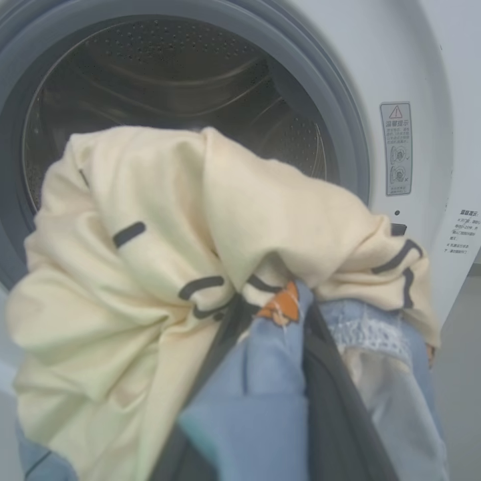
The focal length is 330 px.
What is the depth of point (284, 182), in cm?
8.9
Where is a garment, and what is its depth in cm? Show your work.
Position in the image: (182, 222)
Endpoints: (20, 347), (354, 195)
Span in pixels = √((354 − 20)² + (347 − 195)²) = 367 px
True span ≈ 10.2 cm
Depth = focal length × true span ÷ span in pixels = 330 × 10.2 ÷ 367 = 9.2 cm
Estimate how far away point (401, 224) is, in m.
0.314
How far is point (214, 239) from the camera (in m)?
0.084
